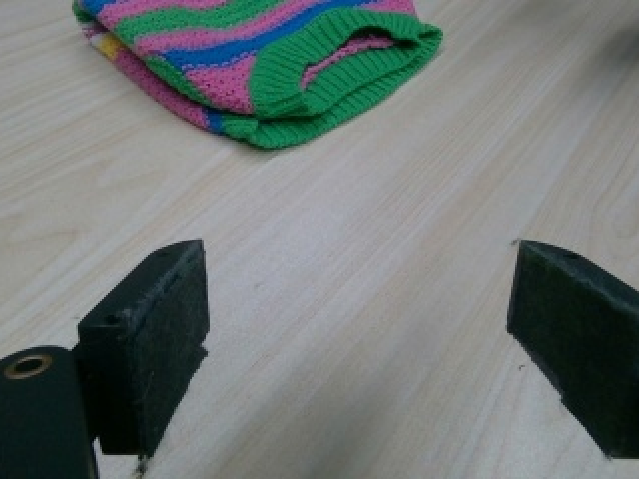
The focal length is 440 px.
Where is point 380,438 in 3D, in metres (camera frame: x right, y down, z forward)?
(0.019, 0.060, 0.131)

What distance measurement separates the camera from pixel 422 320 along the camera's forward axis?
0.15 meters

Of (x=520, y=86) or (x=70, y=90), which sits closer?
(x=70, y=90)

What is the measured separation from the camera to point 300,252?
167 millimetres

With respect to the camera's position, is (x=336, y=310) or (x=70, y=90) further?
(x=70, y=90)

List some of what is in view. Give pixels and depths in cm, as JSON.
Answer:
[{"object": "folded knitted garment", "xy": [258, 60], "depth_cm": 20.7}]

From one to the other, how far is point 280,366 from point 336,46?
6.55 inches

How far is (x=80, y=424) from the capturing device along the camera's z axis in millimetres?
52

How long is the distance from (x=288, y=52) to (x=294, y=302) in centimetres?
13.1

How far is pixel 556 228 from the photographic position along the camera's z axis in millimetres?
184

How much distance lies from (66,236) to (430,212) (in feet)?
0.47

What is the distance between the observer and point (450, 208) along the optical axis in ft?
0.61

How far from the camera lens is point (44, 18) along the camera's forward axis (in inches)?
9.40

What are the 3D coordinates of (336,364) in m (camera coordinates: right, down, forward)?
(0.006, 0.041, 0.143)

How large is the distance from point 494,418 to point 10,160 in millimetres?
209

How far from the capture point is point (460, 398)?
140 mm

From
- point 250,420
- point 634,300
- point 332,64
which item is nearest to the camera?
point 634,300

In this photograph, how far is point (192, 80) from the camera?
18.8 centimetres
